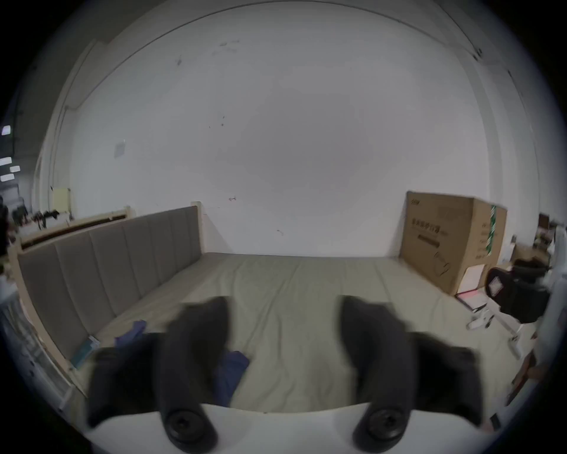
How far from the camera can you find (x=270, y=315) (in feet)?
1.810

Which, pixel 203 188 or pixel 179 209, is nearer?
pixel 179 209

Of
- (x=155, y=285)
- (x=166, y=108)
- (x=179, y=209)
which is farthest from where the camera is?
(x=166, y=108)

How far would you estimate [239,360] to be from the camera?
34.3 cm

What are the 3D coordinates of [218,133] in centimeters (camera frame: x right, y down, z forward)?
(-45.8, -66.7, 101.4)

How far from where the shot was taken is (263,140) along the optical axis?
1.003m

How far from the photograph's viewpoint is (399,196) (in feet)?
3.321

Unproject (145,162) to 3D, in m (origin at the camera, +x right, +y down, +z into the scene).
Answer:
(-1.209, -0.571, 1.075)

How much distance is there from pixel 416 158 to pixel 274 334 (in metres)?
1.413

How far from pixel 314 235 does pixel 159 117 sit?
5.421ft

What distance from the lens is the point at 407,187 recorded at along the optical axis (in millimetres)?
991

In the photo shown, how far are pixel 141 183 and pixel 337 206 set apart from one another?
1.631m

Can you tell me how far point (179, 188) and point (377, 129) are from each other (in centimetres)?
150.1

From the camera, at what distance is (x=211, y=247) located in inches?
46.42

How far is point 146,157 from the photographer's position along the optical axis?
3.497 ft

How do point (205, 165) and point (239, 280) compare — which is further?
point (205, 165)

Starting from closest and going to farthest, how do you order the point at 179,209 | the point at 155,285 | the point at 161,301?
the point at 161,301
the point at 155,285
the point at 179,209

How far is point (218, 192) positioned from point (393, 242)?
4.320 ft

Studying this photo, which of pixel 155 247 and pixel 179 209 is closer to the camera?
pixel 155 247

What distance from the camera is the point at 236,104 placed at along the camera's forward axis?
37.75 inches

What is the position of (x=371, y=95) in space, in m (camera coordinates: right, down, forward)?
(0.626, -0.948, 0.852)

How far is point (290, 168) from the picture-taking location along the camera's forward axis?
1.031 meters

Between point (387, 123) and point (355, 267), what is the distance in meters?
1.028
